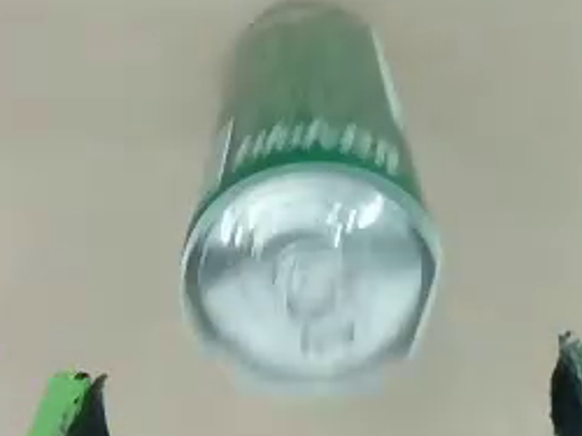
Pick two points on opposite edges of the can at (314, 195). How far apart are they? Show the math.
True size ≈ 4.4 cm
Opposite edges: (214, 170), (430, 225)
Size in the image = √((430 − 214)² + (225 − 170)²) = 223 px
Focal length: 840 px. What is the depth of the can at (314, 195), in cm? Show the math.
Depth = focal length × true size ÷ size in the image = 840 × 4.4 ÷ 223 = 16.6 cm
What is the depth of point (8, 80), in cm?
27.8
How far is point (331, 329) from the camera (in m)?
0.163
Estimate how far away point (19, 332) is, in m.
0.323
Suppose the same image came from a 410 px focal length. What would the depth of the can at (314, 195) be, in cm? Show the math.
Depth = focal length × true size ÷ size in the image = 410 × 4.4 ÷ 223 = 8.1 cm
